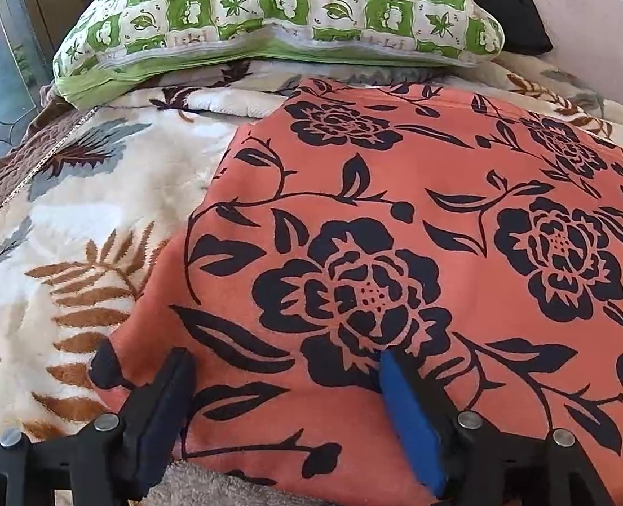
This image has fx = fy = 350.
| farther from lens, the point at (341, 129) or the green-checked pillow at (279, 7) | the green-checked pillow at (279, 7) |
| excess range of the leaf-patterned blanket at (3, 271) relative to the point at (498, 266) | 4.9 cm |
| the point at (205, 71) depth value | 32.3 cm |
